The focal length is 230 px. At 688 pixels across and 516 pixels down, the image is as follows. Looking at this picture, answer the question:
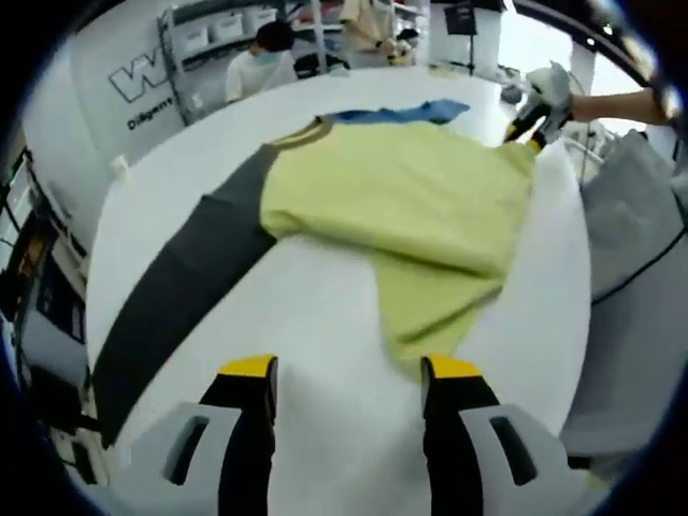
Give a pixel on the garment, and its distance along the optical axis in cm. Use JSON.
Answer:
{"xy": [398, 199], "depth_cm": 21.9}

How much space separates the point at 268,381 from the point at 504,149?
0.413m

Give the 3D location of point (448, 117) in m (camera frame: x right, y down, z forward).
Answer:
(0.209, -0.296, 0.385)

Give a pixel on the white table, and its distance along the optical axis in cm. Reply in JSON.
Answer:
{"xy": [312, 323], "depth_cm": 15.2}

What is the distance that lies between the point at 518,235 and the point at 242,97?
141.2 cm

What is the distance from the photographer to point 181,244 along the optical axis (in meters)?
0.211

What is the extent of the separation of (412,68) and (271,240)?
171.3cm

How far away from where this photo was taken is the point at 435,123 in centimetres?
36.8

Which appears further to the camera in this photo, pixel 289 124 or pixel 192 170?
pixel 289 124

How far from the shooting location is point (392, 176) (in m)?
0.243

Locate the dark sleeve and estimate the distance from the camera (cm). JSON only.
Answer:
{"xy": [177, 290], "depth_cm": 17.3}

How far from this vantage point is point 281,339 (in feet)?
0.479

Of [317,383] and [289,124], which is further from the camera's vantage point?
[289,124]

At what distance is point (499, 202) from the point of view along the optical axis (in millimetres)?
215

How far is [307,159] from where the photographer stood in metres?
0.281

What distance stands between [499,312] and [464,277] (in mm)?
40

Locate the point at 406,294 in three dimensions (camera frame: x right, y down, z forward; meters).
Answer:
(0.040, 0.025, 0.157)

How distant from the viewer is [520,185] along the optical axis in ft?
0.782

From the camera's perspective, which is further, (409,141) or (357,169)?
(409,141)

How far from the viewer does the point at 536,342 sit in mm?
124
